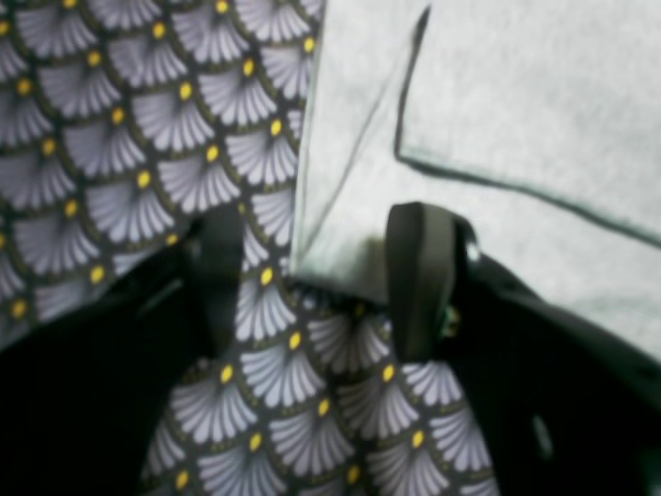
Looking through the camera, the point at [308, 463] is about 14 centimeters away.
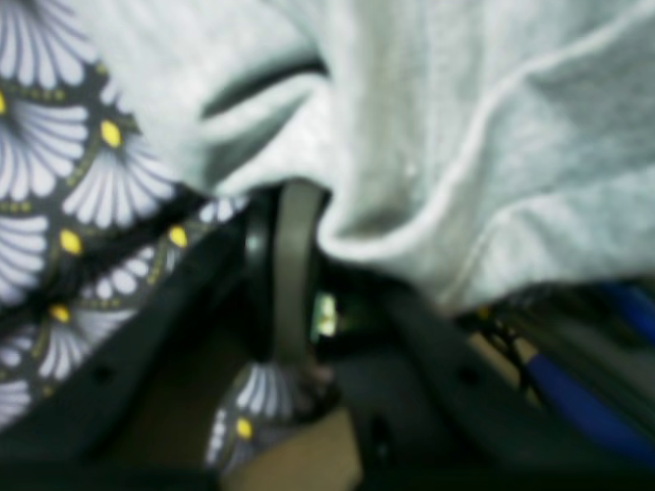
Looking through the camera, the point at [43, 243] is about 9 centimeters away.
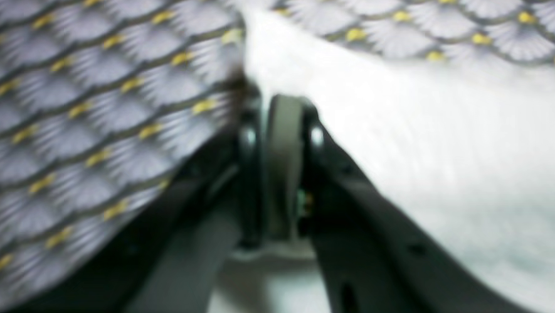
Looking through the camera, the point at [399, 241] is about 7 centimeters away.
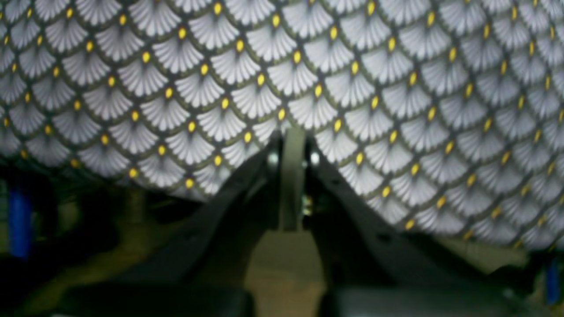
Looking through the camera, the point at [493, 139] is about 16 centimeters away.
